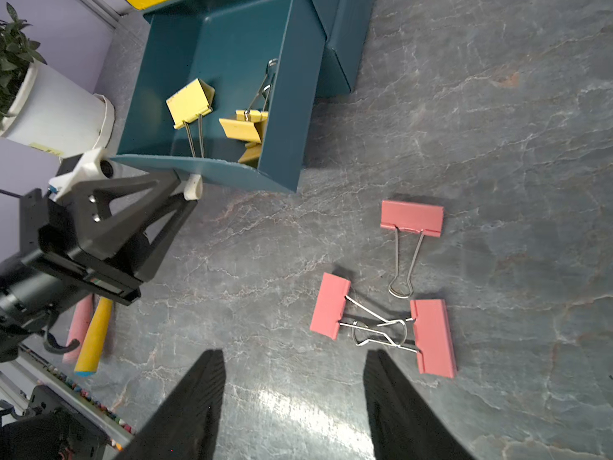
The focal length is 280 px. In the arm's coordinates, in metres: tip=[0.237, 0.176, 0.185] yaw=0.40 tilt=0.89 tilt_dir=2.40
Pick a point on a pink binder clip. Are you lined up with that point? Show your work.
Pink binder clip: at (404, 216)
Spot straight below the gripper: (384, 334)
Gap right in the image ≈ 0.027 m
Gap up in the image ≈ 0.093 m
Image right, in the arm's axes = (cos(yaw), sin(yaw)) = (cos(0.40), sin(0.40)) = (0.921, 0.389)
Image up, in the arm's axes = (-sin(yaw), cos(yaw)) = (-0.389, 0.921)
Move = gap right × image right + gap up × image up = 0.027 × (0.921, 0.389) + 0.093 × (-0.389, 0.921) = (-0.011, 0.096) m
Goal = tip + move = (0.237, 0.176) + (-0.011, 0.096) = (0.226, 0.272) m
Distance to move = √((-0.011)² + 0.096²) = 0.097 m
Lined up (within 0.02 m)? 0.097 ≥ 0.02, so no
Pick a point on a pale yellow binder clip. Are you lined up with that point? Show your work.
Pale yellow binder clip: at (191, 102)
Spot straight below the gripper: (384, 334)
Gap right in the image ≈ -0.166 m
Gap up in the image ≈ 0.214 m
Image right, in the arm's axes = (cos(yaw), sin(yaw)) = (cos(0.40), sin(0.40)) = (0.921, 0.389)
Image up, in the arm's axes = (-sin(yaw), cos(yaw)) = (-0.389, 0.921)
Move = gap right × image right + gap up × image up = -0.166 × (0.921, 0.389) + 0.214 × (-0.389, 0.921) = (-0.236, 0.133) m
Goal = tip + move = (0.237, 0.176) + (-0.236, 0.133) = (0.001, 0.309) m
Distance to move = √((-0.236)² + 0.133²) = 0.271 m
Lined up (within 0.02 m)? 0.271 ≥ 0.02, so no
